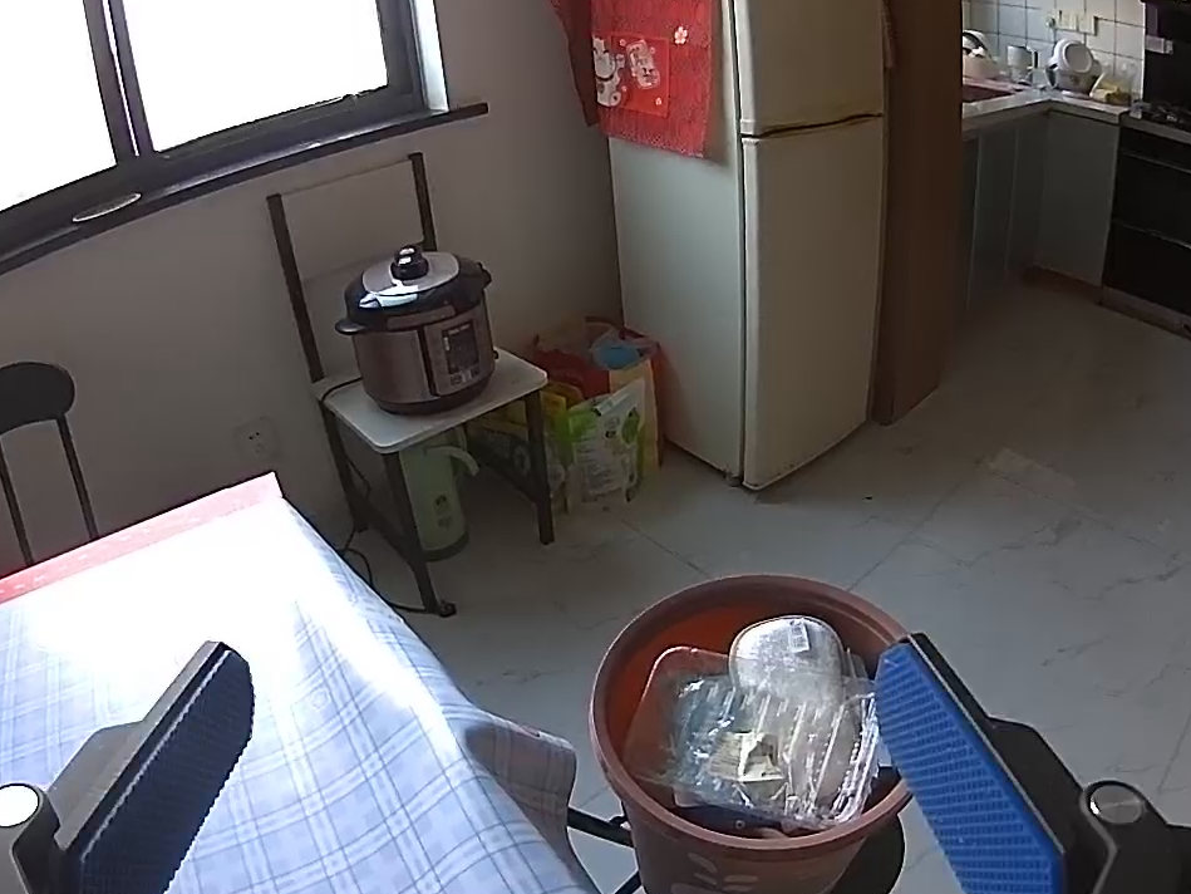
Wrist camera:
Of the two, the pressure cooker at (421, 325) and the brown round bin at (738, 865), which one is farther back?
pressure cooker
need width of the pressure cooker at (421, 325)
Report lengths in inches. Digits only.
10.6
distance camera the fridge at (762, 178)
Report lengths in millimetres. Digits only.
1436
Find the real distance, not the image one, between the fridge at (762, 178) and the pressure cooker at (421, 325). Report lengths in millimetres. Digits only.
720
